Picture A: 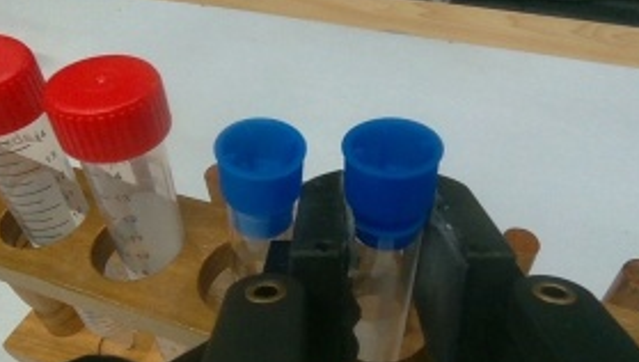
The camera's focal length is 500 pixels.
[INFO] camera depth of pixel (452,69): 31.9 centimetres.
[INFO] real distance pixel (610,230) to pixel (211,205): 18.6 centimetres.
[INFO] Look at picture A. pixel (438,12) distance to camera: 41.5 centimetres.
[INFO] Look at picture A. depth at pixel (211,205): 12.3 centimetres.
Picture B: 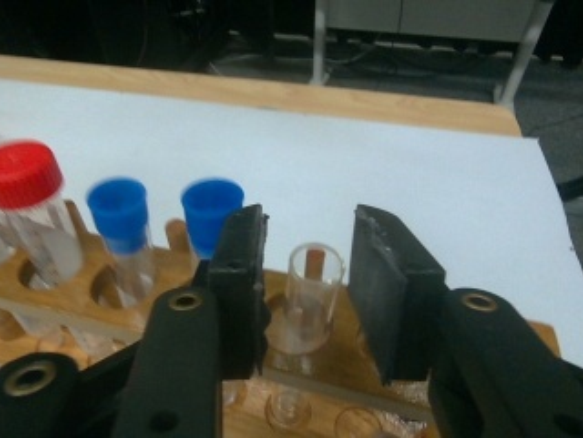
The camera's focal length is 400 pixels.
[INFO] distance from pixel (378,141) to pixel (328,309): 26.9 centimetres.
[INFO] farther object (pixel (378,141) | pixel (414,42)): Pixel (414,42).
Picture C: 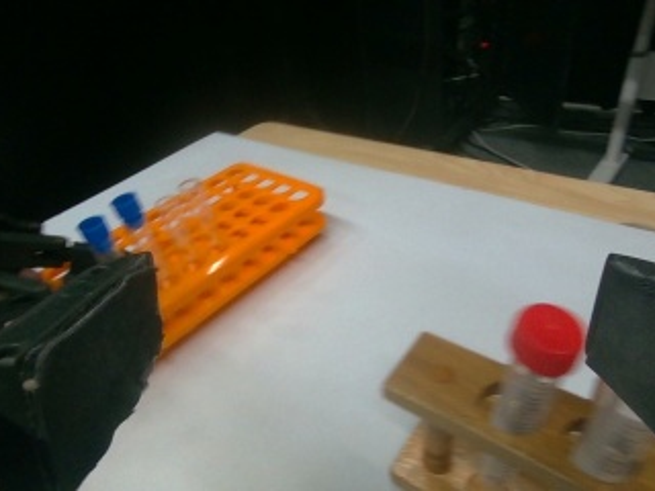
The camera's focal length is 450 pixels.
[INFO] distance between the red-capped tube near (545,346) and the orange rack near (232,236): 27.0 centimetres.
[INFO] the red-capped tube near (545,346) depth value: 12.9 centimetres.
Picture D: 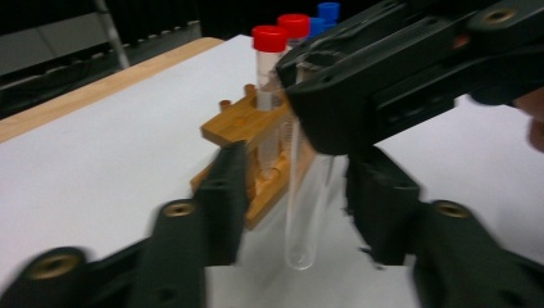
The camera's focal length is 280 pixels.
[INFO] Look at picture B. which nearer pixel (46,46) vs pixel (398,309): Pixel (398,309).
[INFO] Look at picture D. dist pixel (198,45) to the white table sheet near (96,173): 35.8 centimetres.
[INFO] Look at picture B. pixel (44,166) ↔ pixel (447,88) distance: 181.0 centimetres.
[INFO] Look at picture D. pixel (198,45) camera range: 53.6 centimetres.
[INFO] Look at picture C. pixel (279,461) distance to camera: 24.8 centimetres.
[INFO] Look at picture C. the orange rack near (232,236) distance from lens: 35.6 centimetres.
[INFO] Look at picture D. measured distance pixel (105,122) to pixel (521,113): 49.0 centimetres.
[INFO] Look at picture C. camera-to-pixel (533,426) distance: 15.3 centimetres.
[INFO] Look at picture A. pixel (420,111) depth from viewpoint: 29.0 centimetres.
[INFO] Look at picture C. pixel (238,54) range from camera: 150.9 centimetres.
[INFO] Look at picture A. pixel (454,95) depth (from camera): 29.9 centimetres.
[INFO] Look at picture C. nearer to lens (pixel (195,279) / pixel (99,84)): Pixel (195,279).
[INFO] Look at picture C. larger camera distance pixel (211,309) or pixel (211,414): Pixel (211,309).
